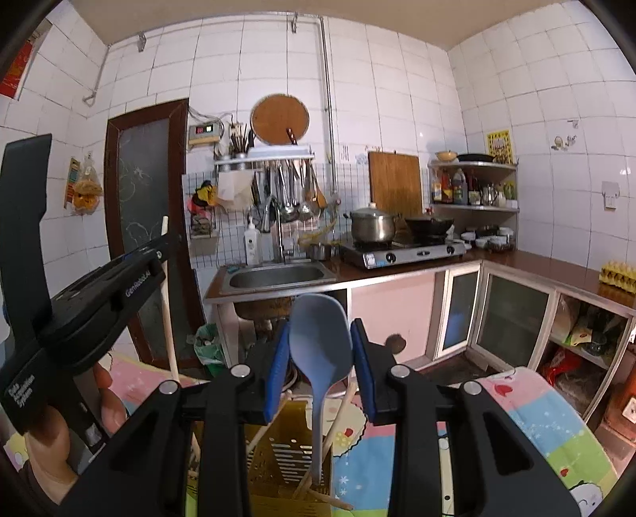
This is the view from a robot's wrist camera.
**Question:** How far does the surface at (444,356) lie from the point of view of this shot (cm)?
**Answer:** About 134.2 cm.

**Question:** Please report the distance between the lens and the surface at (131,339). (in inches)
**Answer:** It's roughly 53.1 in from the lens.

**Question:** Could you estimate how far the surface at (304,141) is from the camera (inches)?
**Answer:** About 55.6 in.

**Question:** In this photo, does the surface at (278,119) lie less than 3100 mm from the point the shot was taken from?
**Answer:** yes

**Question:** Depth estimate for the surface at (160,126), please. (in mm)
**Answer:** About 1158 mm.

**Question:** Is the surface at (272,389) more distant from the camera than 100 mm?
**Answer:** no

